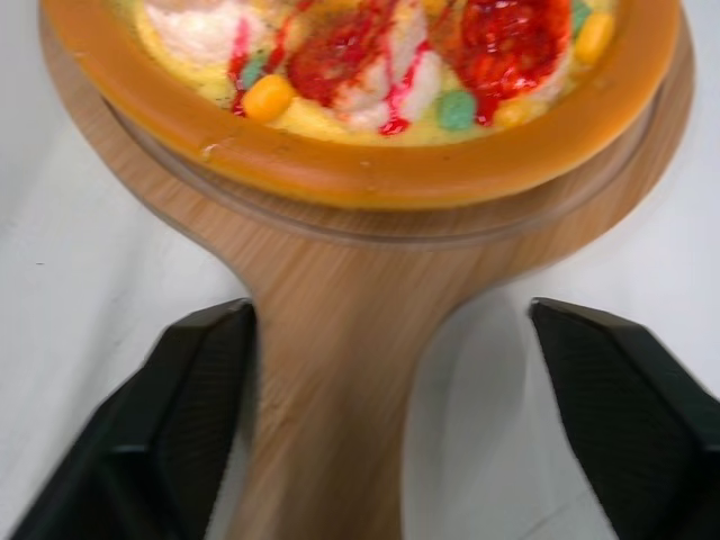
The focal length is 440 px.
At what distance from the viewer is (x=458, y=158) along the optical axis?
9.1 centimetres

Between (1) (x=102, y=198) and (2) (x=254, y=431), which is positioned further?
(1) (x=102, y=198)

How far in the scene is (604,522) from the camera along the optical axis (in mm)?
92

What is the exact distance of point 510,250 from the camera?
106mm

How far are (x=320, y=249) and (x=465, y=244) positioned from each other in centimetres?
3.4

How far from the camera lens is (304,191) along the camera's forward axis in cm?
8.7

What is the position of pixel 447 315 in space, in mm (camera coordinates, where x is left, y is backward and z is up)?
(-19, -99, -10)

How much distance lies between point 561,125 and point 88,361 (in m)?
0.117

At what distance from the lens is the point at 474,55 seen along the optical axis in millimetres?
101

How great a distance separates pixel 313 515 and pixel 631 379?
0.058m

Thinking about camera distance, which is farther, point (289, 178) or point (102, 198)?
point (102, 198)

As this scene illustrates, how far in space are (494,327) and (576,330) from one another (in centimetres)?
2.4

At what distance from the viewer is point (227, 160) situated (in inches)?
3.42

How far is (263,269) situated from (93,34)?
6.4cm

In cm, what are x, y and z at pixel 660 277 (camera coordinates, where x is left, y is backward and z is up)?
(-7.9, -11.6, -0.1)

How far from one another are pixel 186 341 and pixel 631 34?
12.6 centimetres

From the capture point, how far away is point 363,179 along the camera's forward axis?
0.087 metres

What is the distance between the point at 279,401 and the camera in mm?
85

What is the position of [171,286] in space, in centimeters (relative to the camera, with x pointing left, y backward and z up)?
(4.5, -10.5, -0.3)

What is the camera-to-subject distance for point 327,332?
0.093 m
